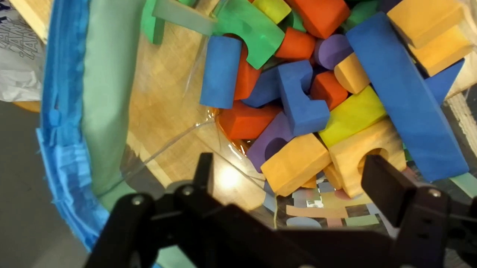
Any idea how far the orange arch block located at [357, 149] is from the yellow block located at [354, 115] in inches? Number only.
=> 1.5
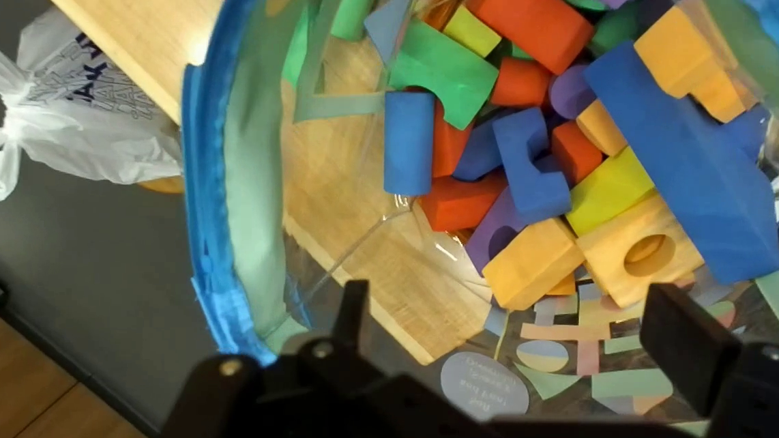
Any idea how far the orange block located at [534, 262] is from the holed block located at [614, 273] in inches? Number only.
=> 2.3
